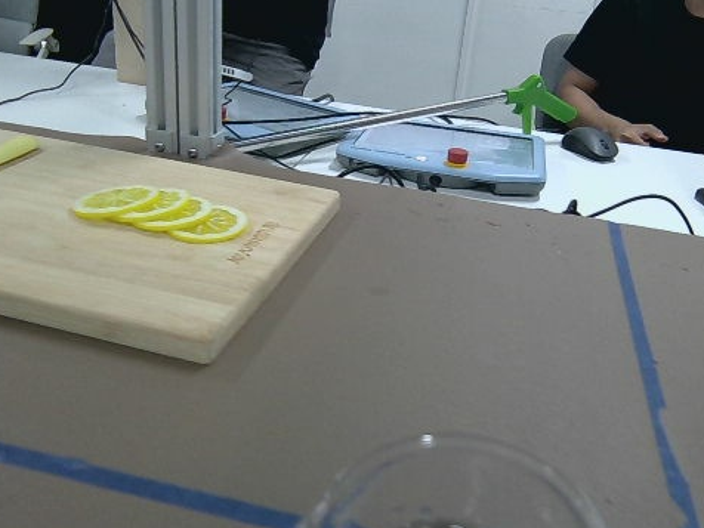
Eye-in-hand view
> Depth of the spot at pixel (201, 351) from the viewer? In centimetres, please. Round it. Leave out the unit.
37
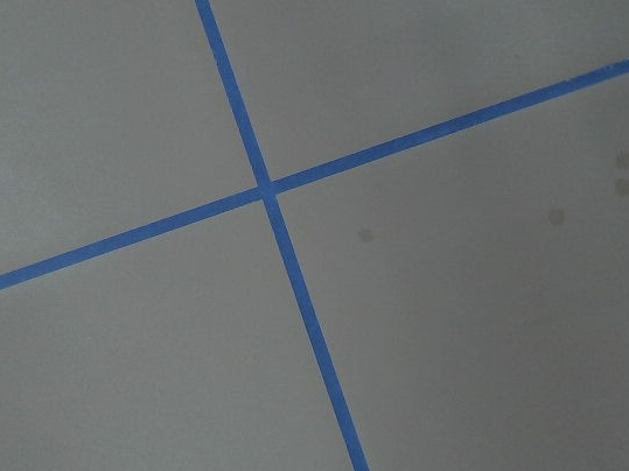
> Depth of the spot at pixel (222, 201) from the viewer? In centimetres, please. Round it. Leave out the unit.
40
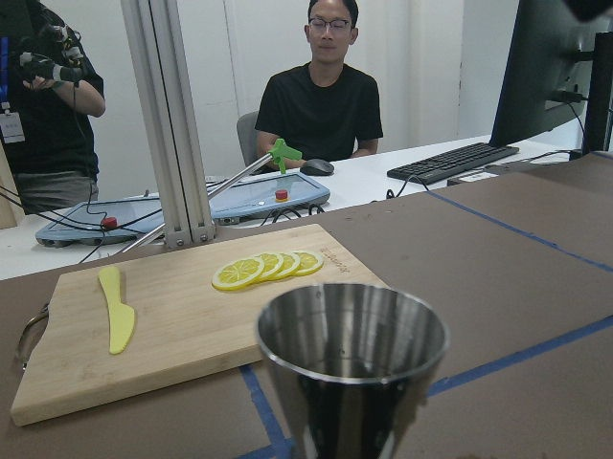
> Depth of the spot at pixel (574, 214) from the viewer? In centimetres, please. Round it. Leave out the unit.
63
